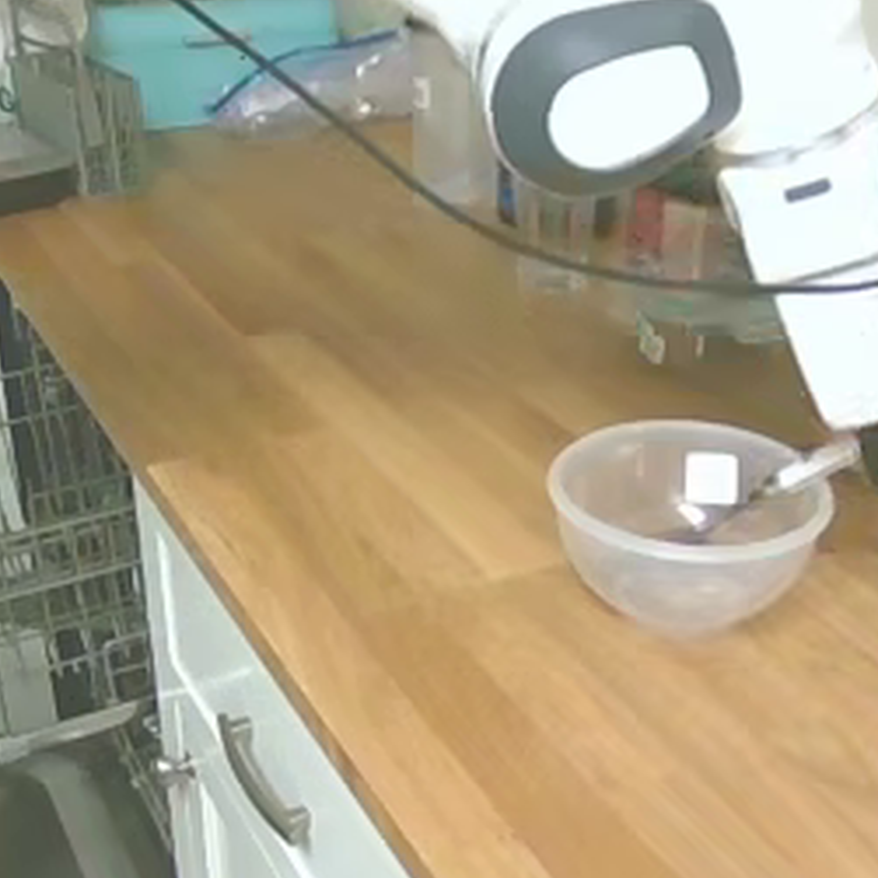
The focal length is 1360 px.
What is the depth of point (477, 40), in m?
0.647
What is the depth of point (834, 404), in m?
0.626
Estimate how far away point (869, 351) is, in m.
0.609
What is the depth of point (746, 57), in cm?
59.0
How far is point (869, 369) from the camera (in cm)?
61.3
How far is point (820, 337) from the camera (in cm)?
61.1
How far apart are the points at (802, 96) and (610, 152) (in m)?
0.090
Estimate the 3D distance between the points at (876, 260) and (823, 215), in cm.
3.1
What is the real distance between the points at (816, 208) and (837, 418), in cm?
9.7
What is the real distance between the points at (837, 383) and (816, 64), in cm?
14.0
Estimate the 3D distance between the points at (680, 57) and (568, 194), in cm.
7.8
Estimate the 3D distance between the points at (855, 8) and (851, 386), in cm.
16.4
